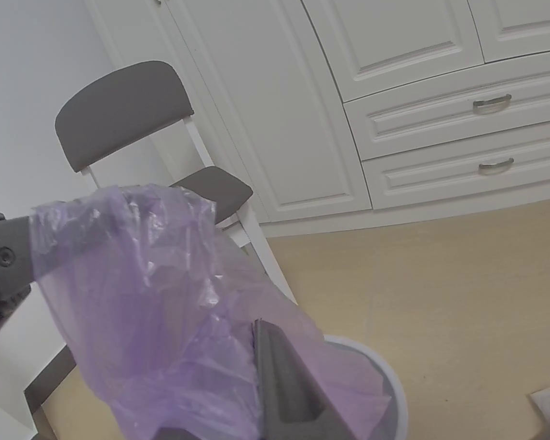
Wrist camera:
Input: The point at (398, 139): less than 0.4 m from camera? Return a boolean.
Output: False
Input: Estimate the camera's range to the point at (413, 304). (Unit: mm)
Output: Looks like 568 mm.
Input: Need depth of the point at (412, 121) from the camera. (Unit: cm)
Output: Roughly 60.6 cm.
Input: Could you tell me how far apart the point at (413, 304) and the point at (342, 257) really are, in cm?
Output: About 29.0 cm apart.
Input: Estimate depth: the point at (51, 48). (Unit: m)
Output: I'd estimate 0.684 m.
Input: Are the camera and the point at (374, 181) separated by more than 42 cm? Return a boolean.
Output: True
